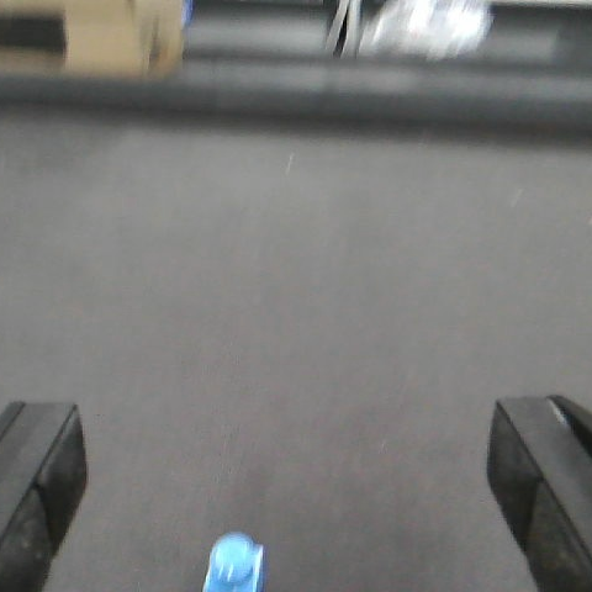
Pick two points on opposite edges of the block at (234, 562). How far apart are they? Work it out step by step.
Real span ≈ 3.5 cm
Edge pixels: (209, 562), (264, 562)
Span in the image = 264 - 209 = 55 px
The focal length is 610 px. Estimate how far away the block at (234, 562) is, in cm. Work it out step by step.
Depth = focal length · real span / span in the image = 610 · 3.5 / 55 = 38.8 cm
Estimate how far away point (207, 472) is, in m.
0.484
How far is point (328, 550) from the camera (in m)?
0.434
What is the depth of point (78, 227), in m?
0.759
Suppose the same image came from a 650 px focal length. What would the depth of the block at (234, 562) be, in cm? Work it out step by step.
Depth = focal length · real span / span in the image = 650 · 3.5 / 55 = 41.4 cm
